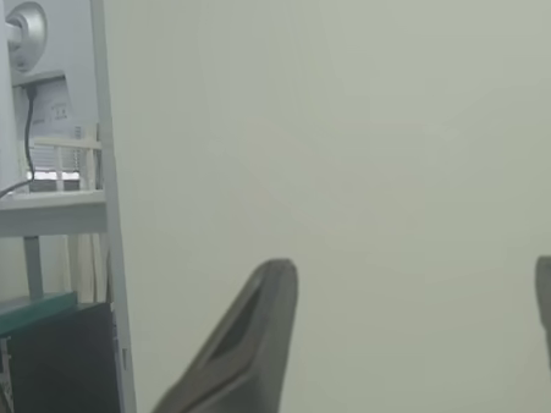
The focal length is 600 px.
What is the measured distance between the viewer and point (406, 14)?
30.40 inches

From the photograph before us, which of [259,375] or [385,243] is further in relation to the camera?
[385,243]

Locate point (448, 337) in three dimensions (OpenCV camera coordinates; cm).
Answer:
(22.6, 17.5, 76.4)

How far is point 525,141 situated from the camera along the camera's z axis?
2.291ft

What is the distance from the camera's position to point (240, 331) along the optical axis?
0.093 metres

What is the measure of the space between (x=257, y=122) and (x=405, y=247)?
0.284 m

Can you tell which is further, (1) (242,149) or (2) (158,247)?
(2) (158,247)

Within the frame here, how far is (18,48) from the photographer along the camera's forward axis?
139.8cm

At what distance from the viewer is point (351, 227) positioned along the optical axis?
831mm

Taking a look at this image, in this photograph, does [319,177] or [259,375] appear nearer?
[259,375]

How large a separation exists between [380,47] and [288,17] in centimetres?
14.6

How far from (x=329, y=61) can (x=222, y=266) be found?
346 millimetres

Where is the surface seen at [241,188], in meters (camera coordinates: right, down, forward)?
(-0.046, -0.025, 0.924)

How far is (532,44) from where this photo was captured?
2.258ft

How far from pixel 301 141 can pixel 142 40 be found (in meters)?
0.317

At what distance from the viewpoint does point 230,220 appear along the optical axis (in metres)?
0.939

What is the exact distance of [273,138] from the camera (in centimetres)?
89.0
